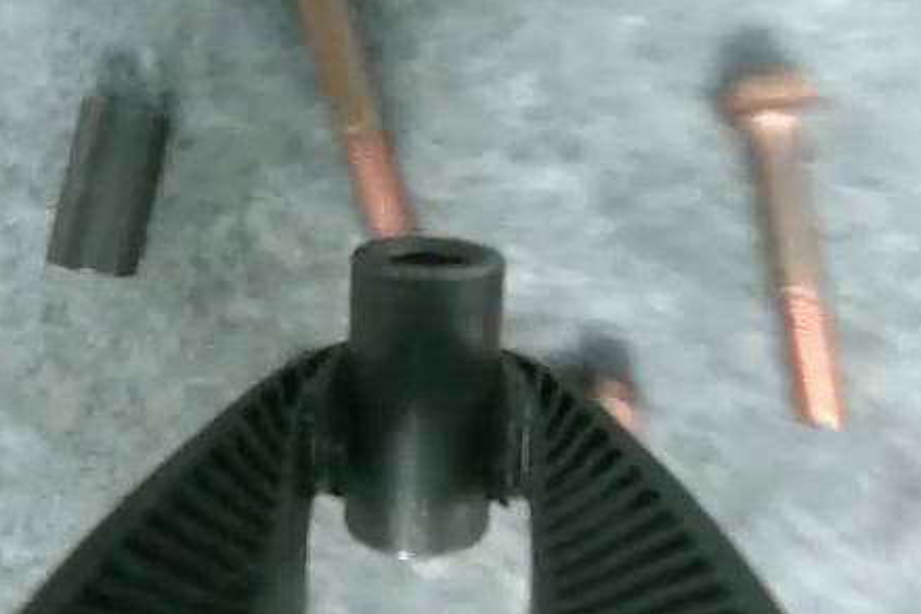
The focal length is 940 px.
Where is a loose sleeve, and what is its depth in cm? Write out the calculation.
Position in the image: (110, 183)
Endpoints: (90, 272), (140, 57)
Size in the image = sqrt((140 - 90)^2 + (272 - 57)^2) = 221 px
Real size ≈ 4.7 cm
Depth = focal length * real size / size in the image = 940 * 4.7 / 221 = 20.0 cm
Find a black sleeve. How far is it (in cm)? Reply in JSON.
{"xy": [424, 325], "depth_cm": 11.4}
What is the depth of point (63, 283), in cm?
20.0
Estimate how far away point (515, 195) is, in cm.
19.9
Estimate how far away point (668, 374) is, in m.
0.198
